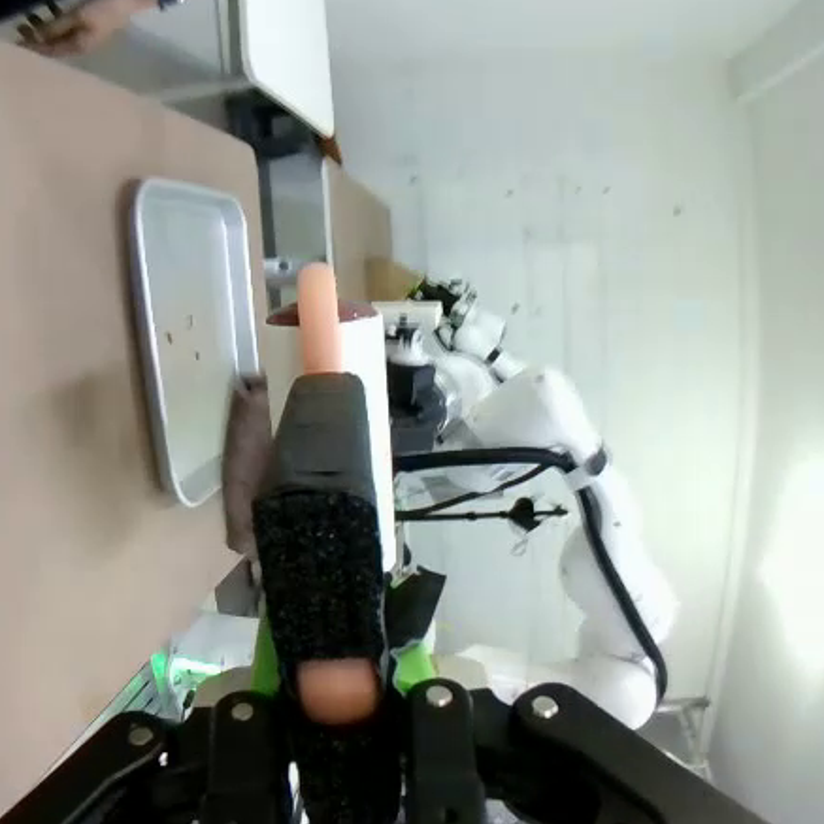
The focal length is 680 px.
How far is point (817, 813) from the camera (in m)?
2.158
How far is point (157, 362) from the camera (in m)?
0.677
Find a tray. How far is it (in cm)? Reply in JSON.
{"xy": [193, 293], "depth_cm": 81.8}
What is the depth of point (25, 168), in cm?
48.5
